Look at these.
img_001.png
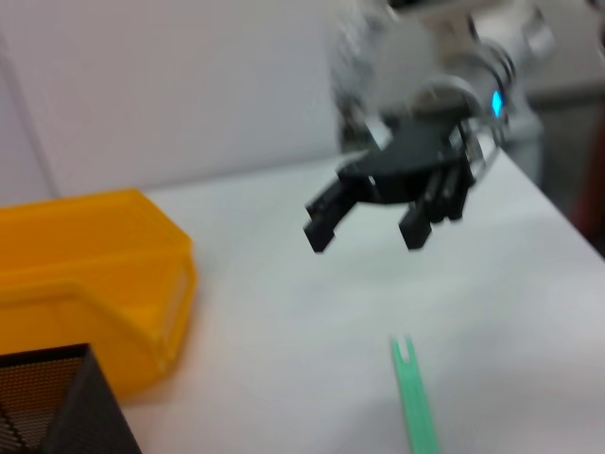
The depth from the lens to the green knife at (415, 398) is 38.6cm.
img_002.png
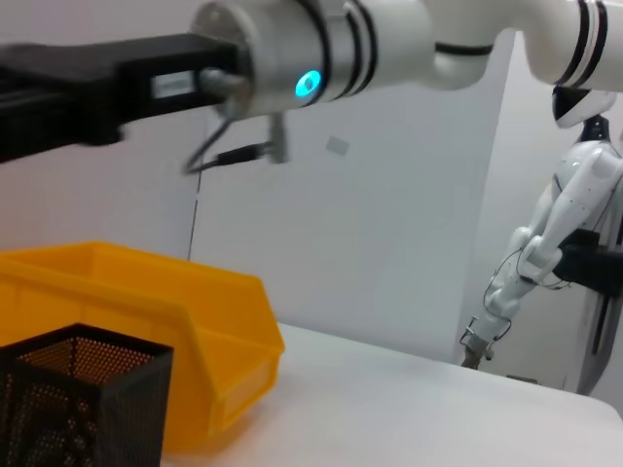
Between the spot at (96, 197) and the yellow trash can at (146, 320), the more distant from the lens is the spot at (96, 197).
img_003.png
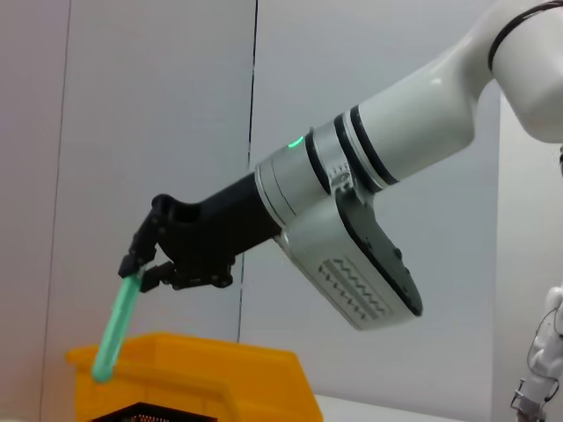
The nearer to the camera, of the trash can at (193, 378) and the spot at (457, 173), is the trash can at (193, 378).
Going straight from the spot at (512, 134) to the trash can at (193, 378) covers 228.2cm.
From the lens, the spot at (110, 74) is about 63.7cm away.
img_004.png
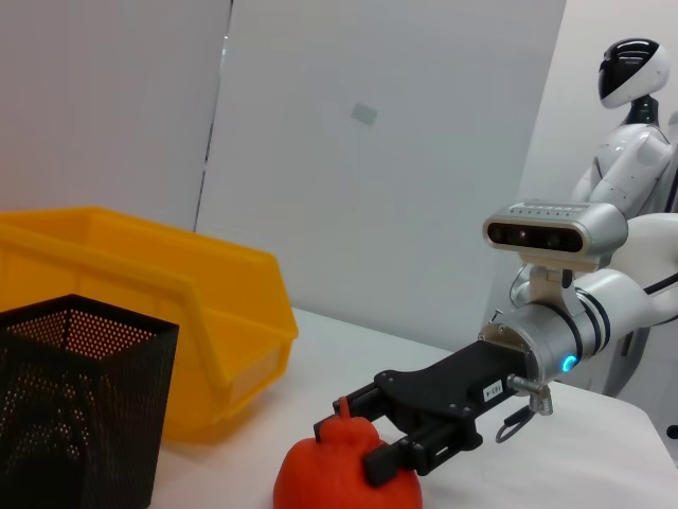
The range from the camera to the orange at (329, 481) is 35.1cm.
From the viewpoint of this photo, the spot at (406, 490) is 36.2cm away.
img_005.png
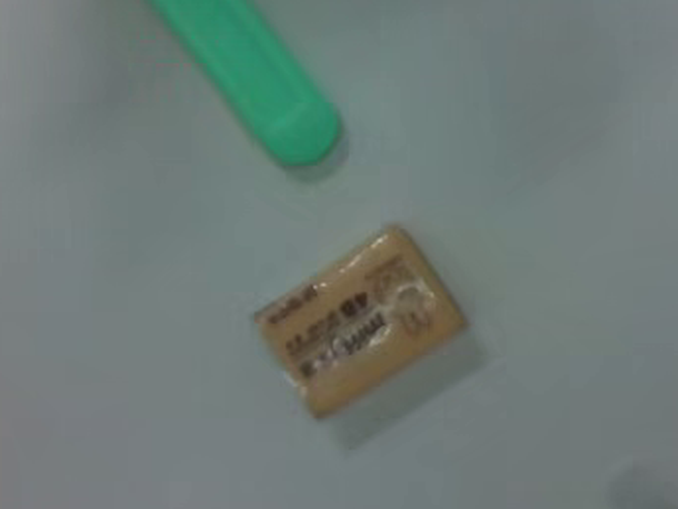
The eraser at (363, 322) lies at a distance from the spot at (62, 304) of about 6.4cm.
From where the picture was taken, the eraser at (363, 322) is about 22.0cm away.
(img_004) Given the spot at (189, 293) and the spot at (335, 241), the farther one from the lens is the spot at (335, 241).
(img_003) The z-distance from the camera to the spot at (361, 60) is 87.8cm.
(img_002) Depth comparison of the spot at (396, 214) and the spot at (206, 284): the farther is the spot at (396, 214).
